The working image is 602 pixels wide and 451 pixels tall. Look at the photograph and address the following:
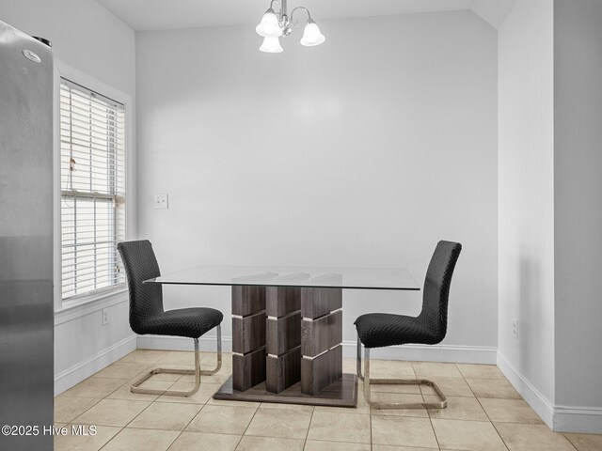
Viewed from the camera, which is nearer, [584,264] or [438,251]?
[584,264]

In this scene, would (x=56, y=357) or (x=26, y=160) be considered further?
(x=56, y=357)

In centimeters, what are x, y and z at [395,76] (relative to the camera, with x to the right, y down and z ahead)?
(72, -113, 355)

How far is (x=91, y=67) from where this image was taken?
3.26m

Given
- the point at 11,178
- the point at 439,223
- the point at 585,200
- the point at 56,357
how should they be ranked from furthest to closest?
the point at 439,223 → the point at 56,357 → the point at 585,200 → the point at 11,178

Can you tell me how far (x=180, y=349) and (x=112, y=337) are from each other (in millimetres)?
564

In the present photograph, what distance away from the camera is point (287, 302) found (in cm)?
284

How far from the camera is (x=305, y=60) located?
12.0 ft

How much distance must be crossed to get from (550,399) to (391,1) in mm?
2758

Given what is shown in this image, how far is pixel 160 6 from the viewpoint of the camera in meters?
3.42

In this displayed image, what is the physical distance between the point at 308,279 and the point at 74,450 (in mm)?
1416

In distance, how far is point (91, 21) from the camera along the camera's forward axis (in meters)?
3.26

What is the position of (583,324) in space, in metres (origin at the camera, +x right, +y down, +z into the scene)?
(1.43, 0.50, 2.36)

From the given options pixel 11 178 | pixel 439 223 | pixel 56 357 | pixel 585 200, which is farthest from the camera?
pixel 439 223

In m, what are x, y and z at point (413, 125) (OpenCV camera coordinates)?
(0.85, -0.76, 3.53)

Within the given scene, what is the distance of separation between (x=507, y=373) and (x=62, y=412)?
2.78 metres

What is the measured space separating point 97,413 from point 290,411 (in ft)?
3.49

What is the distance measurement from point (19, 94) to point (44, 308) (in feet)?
2.39

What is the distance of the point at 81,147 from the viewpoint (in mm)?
3160

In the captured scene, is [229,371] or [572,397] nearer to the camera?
[572,397]

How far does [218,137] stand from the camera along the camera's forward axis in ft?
12.3

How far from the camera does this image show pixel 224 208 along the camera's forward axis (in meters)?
3.75

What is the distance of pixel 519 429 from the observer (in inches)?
94.0
